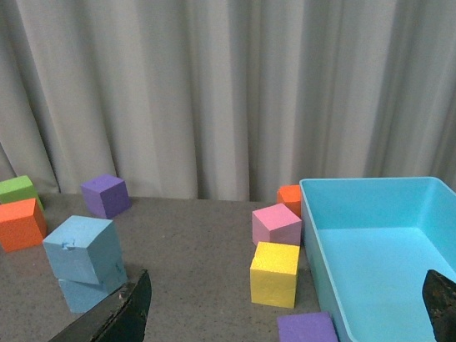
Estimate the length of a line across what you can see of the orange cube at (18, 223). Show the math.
True size ≈ 8.2 cm
Opposite edges: (13, 203), (24, 248)
Apparent size = √((24 − 13)² + (248 − 203)²) = 46 px
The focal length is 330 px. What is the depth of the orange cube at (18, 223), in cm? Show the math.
Depth = focal length × true size / apparent size = 330 × 8.2 / 46 = 58.8 cm
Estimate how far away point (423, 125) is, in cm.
62.5
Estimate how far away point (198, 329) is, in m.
0.420
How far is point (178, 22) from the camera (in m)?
0.558
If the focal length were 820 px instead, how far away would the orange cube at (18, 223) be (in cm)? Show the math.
Depth = focal length × true size / apparent size = 820 × 8.2 / 46 = 146.2 cm
